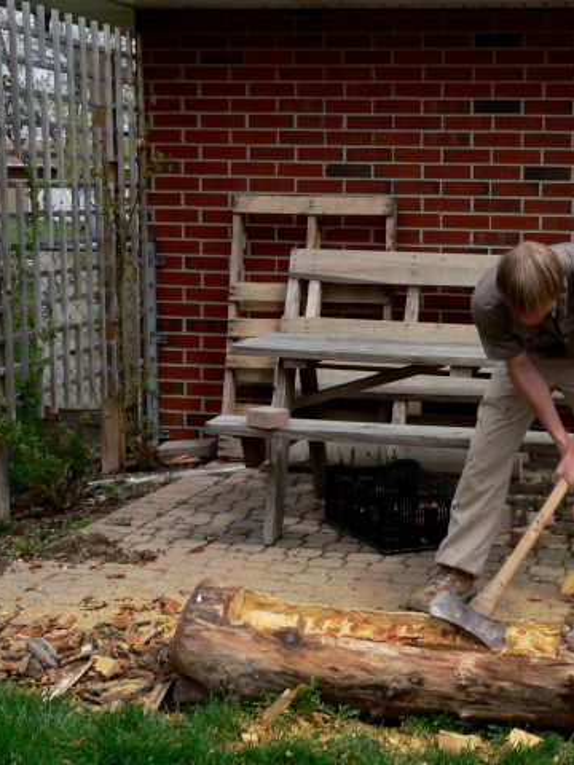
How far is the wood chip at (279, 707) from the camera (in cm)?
403.5
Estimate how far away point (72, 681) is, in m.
4.480
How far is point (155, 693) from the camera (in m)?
4.234
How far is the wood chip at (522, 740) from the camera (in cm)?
393.4
